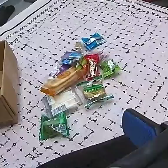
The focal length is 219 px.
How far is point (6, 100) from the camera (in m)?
0.399
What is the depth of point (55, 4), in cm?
79.5
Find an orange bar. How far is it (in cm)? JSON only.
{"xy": [63, 82], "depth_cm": 45.4}
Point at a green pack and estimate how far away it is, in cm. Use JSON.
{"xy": [54, 126], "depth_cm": 39.2}
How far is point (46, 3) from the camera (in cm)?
80.9
